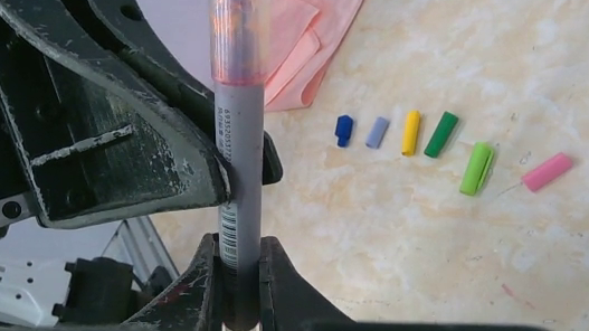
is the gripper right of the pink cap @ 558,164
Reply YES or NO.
NO
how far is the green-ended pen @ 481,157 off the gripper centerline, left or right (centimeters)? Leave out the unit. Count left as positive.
-17.4
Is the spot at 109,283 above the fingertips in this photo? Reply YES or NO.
NO
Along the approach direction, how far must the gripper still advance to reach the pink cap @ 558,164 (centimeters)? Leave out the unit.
11.9
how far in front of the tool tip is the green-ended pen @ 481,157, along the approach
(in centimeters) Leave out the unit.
15.2
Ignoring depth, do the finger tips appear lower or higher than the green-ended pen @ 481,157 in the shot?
lower
